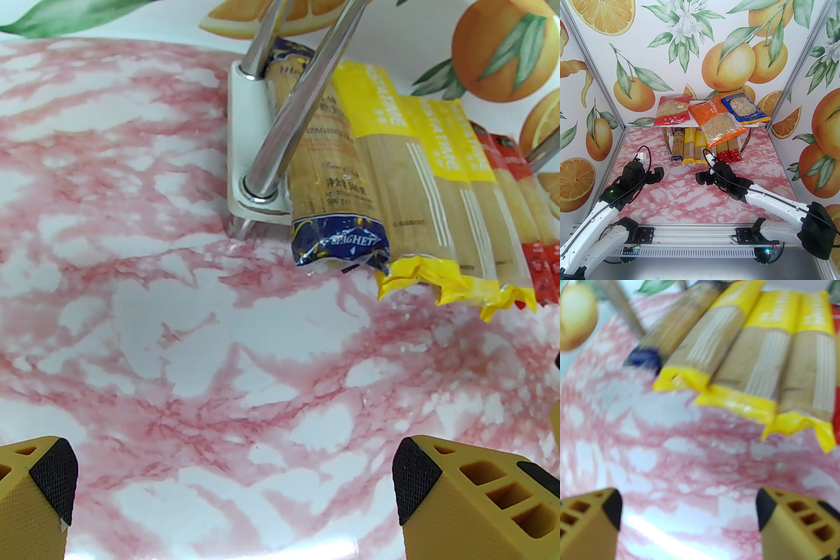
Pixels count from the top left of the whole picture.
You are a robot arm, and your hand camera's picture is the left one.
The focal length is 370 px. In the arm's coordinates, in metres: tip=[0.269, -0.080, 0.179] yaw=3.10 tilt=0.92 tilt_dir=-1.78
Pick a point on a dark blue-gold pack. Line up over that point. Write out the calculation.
Dark blue-gold pack: pixel (330, 180)
Going straight down, the gripper lands at: (161, 444)
Gap right in the image ≈ 0.096 m
Gap up in the image ≈ 0.168 m
Image right, in the arm's axes = (cos(yaw), sin(yaw)) = (cos(3.10), sin(3.10)) = (-0.999, 0.042)
Image up, in the arm's axes = (-sin(yaw), cos(yaw)) = (-0.042, -0.999)
Move = gap right * image right + gap up * image up = 0.096 * (-0.999, 0.042) + 0.168 * (-0.042, -0.999) = (-0.103, -0.164) m
Target = tip + move = (0.269, -0.080) + (-0.103, -0.164) = (0.166, -0.244) m
Distance to move = sqrt((-0.103)^2 + (-0.164)^2) = 0.194 m
Lined up before the move (within 0.02 m)? 0.194 >= 0.02, so no
